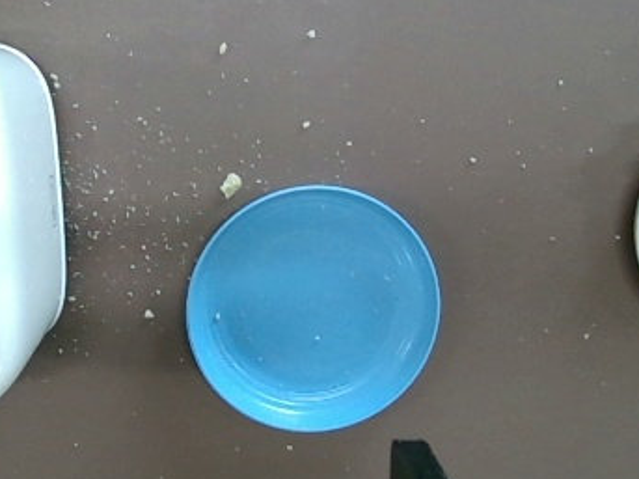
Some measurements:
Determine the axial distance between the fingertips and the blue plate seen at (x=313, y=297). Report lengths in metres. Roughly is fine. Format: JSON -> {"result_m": 0.41}
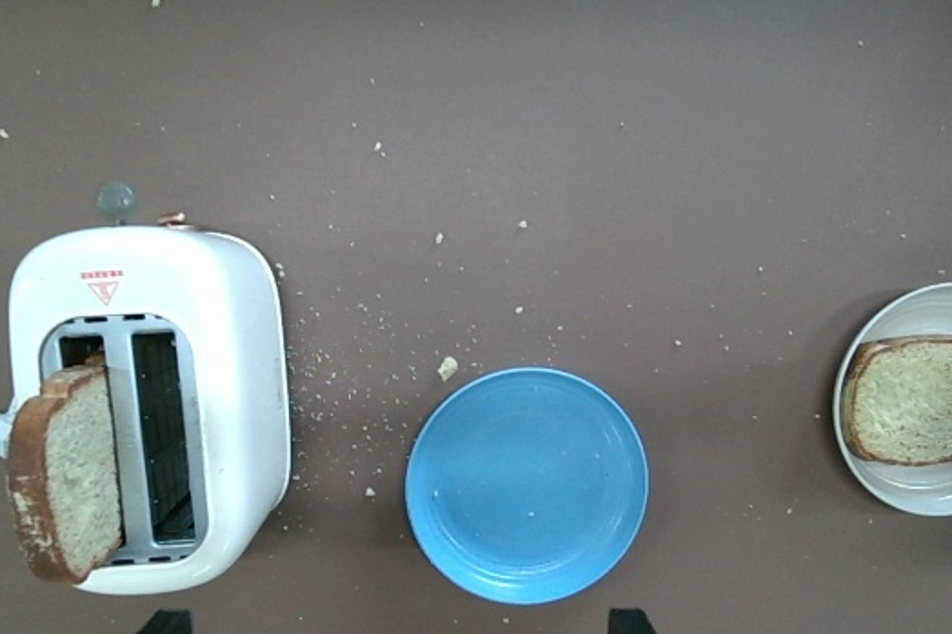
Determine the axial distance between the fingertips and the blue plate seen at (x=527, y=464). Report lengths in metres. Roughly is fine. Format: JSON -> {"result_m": 0.42}
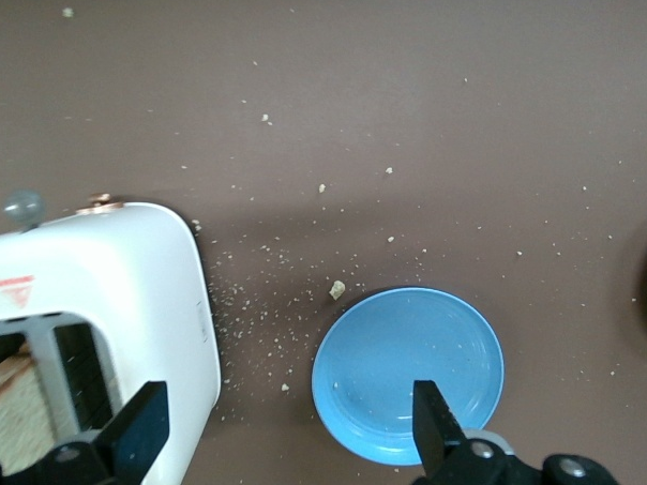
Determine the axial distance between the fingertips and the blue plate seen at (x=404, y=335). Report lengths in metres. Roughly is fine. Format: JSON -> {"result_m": 0.26}
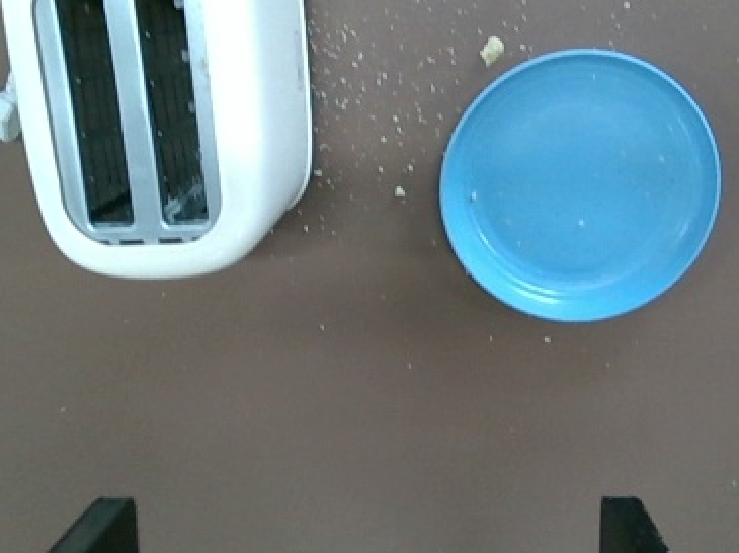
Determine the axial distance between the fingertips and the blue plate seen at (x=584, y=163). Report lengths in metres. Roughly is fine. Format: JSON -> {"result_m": 0.41}
